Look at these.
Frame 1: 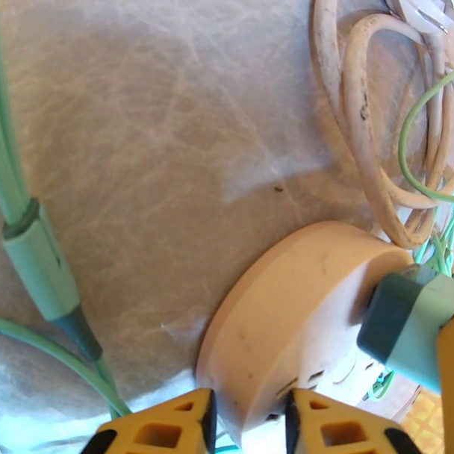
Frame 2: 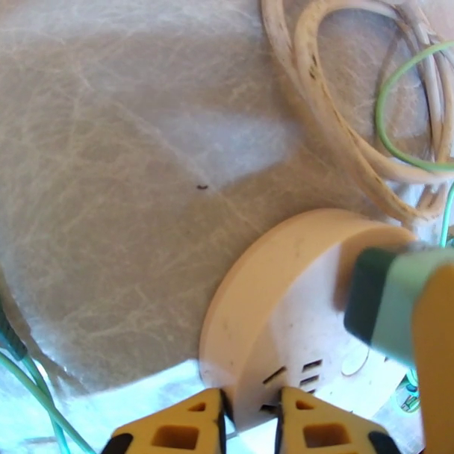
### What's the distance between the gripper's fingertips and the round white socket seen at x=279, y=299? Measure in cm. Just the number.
3.6

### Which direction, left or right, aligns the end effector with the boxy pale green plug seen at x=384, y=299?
right

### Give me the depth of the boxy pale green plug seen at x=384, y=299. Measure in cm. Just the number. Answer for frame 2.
6.9

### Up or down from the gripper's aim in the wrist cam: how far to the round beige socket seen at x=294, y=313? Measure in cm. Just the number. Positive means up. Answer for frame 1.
3.0

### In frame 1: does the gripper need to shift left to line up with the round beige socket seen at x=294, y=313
no

